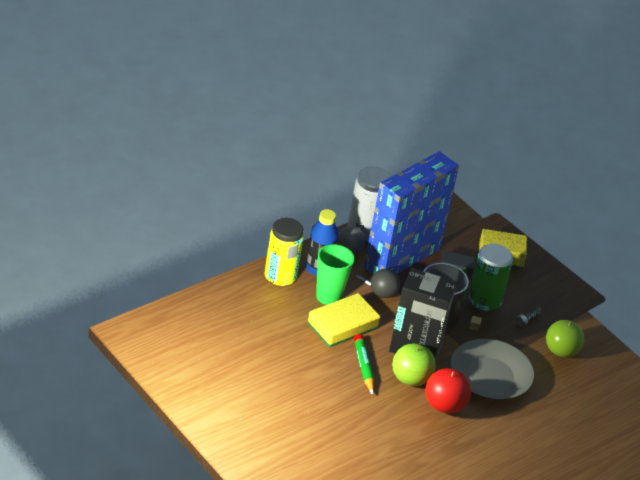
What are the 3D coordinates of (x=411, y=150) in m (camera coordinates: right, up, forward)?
(0.246, 0.241, 5.261)

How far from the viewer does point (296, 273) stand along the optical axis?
12.276ft

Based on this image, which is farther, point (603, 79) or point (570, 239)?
point (603, 79)

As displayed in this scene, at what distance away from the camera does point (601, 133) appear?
543.0 cm

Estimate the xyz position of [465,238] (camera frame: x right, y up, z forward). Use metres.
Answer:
(0.292, 0.003, 3.921)

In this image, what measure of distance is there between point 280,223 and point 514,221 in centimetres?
152.0

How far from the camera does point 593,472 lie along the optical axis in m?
3.483

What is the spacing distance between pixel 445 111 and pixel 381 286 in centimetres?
176.4

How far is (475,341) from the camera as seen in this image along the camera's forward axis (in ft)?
12.039

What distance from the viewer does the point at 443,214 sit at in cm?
381.2

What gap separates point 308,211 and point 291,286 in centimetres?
127.6

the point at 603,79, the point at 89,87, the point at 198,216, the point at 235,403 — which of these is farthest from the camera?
the point at 603,79

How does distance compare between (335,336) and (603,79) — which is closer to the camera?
(335,336)

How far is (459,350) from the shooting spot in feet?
11.964

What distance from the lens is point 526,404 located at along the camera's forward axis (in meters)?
3.590

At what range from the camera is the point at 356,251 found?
3812mm

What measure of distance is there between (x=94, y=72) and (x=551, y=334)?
207.0 cm
